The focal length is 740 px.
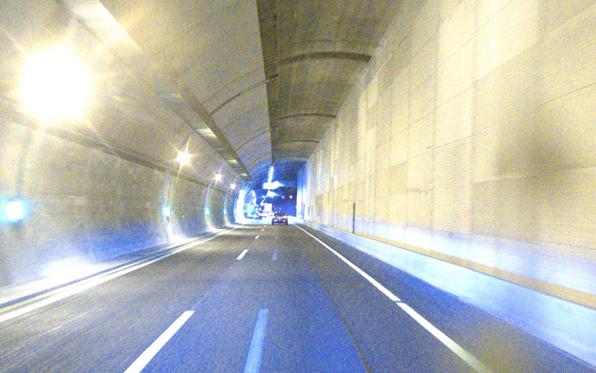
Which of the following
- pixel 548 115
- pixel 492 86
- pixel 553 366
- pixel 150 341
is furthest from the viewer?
pixel 492 86

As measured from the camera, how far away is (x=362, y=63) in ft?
114

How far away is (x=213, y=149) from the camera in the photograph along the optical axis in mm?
43588

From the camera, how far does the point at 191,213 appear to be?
4428 centimetres

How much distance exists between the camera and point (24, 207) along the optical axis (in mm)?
15415

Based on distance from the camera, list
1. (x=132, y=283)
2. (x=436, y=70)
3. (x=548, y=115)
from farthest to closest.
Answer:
(x=436, y=70)
(x=132, y=283)
(x=548, y=115)

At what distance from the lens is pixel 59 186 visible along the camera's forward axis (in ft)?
58.6

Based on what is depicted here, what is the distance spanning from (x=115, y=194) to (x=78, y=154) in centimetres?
489

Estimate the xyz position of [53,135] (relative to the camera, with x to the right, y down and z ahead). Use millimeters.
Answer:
(-5538, -1095, 16747)

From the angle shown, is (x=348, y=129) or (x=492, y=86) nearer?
(x=492, y=86)

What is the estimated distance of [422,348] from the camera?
8097 mm

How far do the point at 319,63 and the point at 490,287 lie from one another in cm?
2513

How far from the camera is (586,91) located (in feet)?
32.1

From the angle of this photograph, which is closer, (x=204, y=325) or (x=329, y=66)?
(x=204, y=325)

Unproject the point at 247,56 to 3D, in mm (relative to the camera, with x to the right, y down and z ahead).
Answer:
(-1855, -4531, 27245)

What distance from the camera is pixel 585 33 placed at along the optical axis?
388 inches

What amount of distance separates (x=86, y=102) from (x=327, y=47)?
1583cm

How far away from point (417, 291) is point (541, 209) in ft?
10.9

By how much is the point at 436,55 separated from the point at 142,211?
13781 millimetres

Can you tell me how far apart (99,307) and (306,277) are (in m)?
6.19

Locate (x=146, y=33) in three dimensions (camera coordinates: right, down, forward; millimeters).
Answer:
(-3605, -3454, 17608)

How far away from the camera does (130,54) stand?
17535 millimetres

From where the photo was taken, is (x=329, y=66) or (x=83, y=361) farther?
(x=329, y=66)
